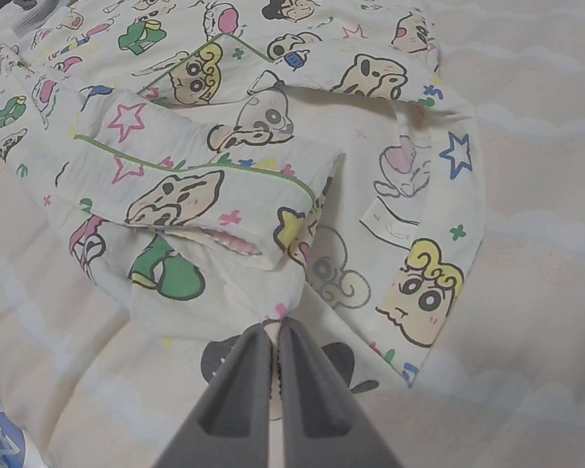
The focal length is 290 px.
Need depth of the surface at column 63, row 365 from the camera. 13cm
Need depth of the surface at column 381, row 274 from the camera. 13cm
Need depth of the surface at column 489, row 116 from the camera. 16cm
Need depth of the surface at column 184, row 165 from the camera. 13cm
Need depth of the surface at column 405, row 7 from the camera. 19cm
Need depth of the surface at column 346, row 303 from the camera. 13cm
